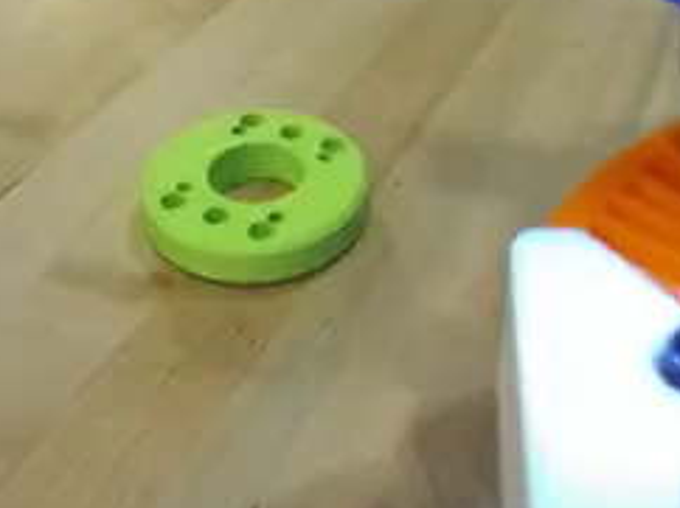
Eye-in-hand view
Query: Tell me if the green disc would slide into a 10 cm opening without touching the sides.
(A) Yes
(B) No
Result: A
